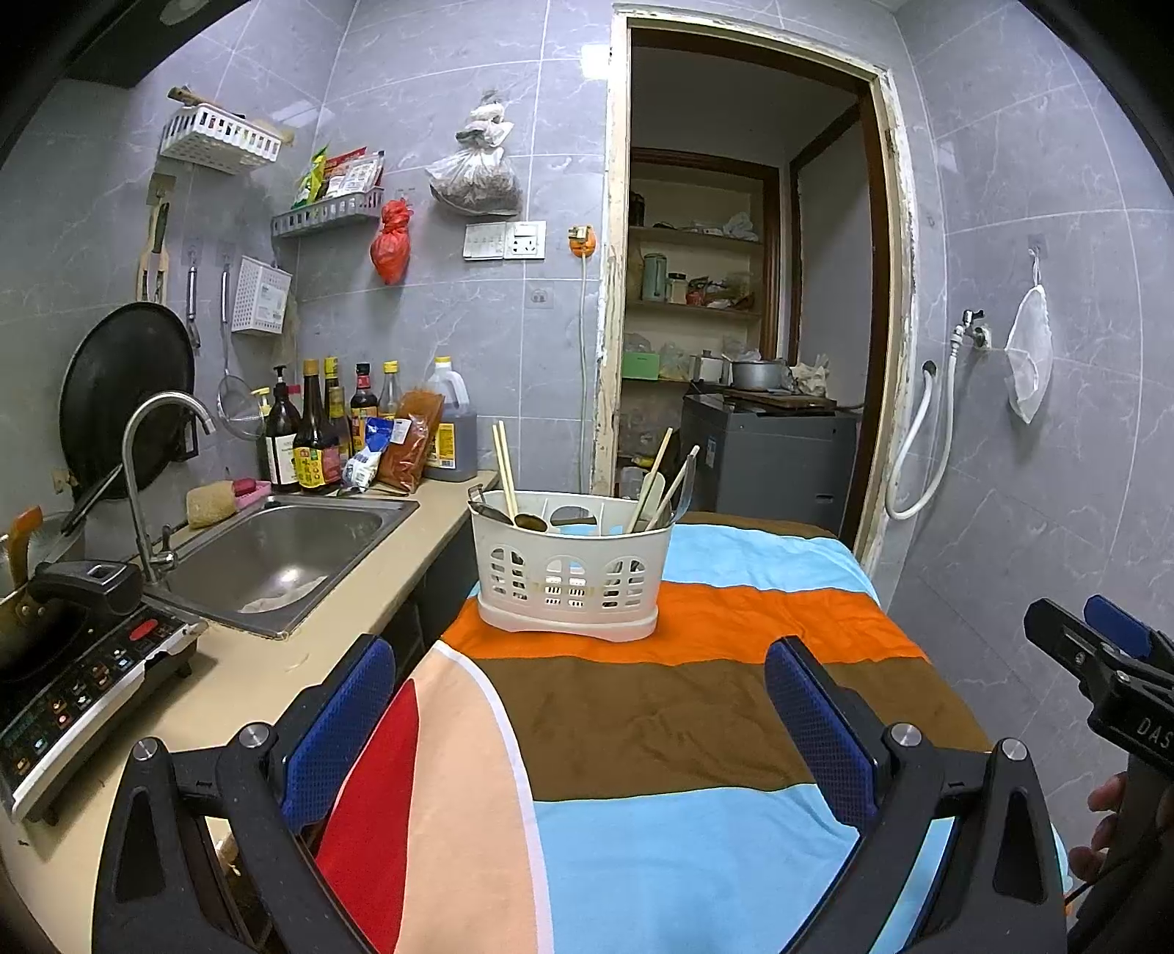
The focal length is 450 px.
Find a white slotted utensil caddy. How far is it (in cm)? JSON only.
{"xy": [573, 569], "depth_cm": 40.9}
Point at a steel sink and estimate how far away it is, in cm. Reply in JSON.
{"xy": [283, 547], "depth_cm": 74.7}
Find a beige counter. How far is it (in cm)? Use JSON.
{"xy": [221, 690], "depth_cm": 29.4}
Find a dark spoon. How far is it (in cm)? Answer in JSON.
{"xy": [530, 522], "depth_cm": 41.2}
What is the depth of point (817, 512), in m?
1.387
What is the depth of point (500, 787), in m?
0.265
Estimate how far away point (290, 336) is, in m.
0.858
